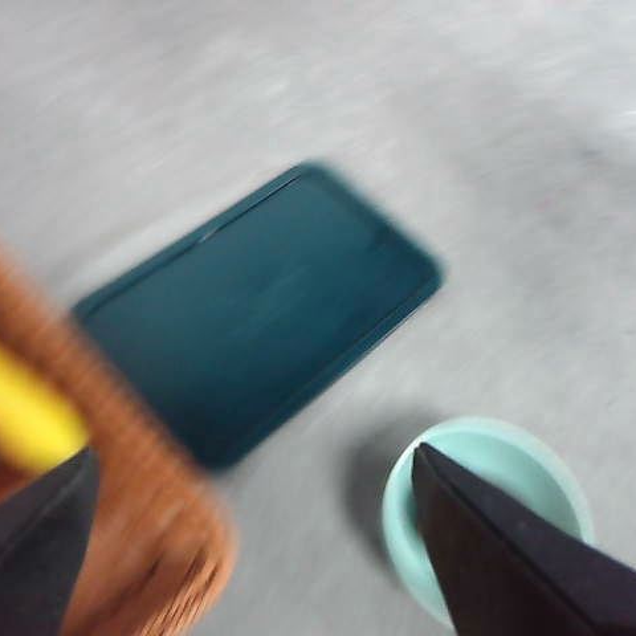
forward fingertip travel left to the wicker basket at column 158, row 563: 17.4 centimetres
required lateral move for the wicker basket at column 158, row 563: left
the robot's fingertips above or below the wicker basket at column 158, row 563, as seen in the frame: above
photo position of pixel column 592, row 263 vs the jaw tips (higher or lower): higher
